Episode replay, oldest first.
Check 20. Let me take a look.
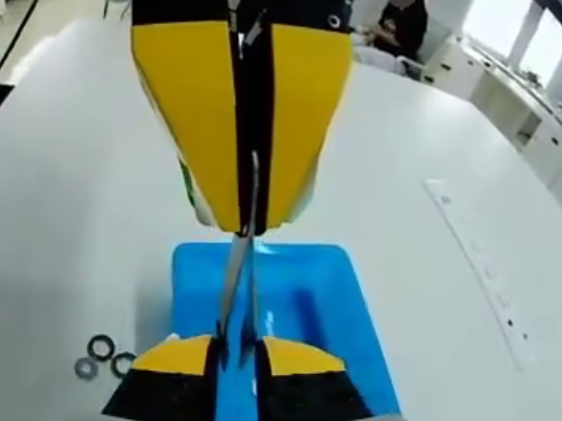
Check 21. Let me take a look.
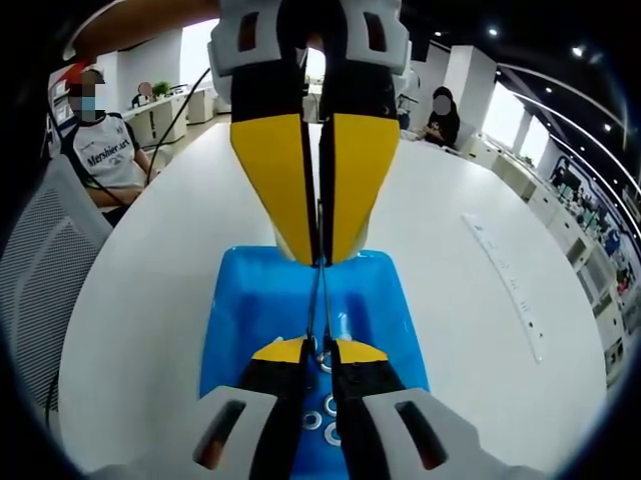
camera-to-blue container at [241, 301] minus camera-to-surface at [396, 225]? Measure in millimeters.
-118
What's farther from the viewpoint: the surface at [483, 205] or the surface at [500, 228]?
surface at [483, 205]
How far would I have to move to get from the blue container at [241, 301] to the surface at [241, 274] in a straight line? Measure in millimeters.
26
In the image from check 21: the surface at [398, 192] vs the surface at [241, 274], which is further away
surface at [398, 192]
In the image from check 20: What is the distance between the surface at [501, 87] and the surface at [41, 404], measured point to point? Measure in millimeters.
3366
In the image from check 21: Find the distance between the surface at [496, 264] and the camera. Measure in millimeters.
250
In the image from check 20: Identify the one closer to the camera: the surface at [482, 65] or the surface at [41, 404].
surface at [41, 404]
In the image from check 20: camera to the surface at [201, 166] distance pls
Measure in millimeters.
68
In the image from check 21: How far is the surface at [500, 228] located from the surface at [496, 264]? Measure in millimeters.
152
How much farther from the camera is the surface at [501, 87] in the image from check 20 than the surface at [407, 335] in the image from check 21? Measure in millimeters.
2295
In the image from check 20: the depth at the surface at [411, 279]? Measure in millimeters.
316
